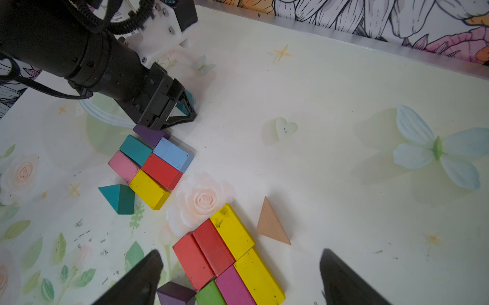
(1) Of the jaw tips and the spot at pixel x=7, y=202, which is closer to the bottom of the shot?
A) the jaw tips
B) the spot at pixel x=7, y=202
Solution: A
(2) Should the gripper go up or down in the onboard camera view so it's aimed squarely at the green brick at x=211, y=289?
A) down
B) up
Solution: A
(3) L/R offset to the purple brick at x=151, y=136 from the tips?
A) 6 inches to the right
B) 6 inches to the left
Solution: B
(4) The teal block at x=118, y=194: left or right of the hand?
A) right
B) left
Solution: B
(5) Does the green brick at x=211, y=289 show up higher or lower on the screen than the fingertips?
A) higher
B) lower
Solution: B
